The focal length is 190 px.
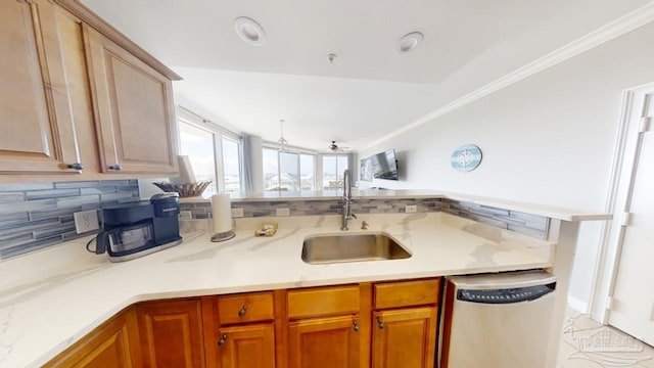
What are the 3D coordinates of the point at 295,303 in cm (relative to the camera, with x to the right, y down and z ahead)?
(-13, 51, 79)

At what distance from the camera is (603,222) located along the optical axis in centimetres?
149

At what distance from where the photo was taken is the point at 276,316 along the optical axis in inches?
31.1

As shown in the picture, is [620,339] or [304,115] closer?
[620,339]

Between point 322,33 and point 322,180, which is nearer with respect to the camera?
point 322,33

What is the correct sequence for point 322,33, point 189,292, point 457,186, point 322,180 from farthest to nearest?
point 322,180 > point 457,186 > point 322,33 > point 189,292

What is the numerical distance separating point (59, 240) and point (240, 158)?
13.7 feet

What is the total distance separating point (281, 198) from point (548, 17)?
2059 millimetres

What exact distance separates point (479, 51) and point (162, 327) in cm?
245

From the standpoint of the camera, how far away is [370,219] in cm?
149

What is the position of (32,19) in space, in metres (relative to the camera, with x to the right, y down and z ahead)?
(-0.97, -0.54, 0.61)

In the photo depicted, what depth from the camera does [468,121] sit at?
268 cm

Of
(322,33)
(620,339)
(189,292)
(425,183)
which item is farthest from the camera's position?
(425,183)

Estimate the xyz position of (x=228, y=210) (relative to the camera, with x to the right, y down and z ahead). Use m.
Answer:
(-0.64, 0.17, 1.20)

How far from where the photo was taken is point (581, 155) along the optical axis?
5.26 feet

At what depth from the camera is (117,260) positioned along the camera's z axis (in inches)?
35.0

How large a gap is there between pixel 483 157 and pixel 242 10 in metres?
3.02

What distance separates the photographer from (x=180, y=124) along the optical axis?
8.64 ft

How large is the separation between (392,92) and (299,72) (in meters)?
1.36

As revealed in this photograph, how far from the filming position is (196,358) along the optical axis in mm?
776

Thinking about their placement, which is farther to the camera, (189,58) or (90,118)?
(189,58)

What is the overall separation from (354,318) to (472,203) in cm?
114

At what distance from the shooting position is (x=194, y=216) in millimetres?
1311
